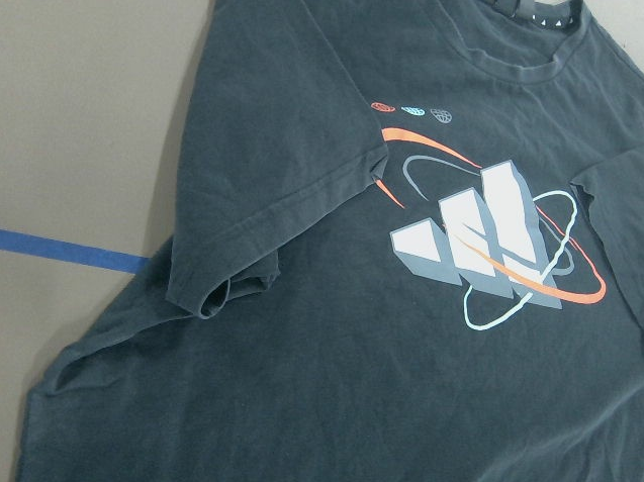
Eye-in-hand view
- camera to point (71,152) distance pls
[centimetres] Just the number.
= 25.7
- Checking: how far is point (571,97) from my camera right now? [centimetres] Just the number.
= 43.3
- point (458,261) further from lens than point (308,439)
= Yes.
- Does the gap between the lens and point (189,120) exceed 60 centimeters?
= No.
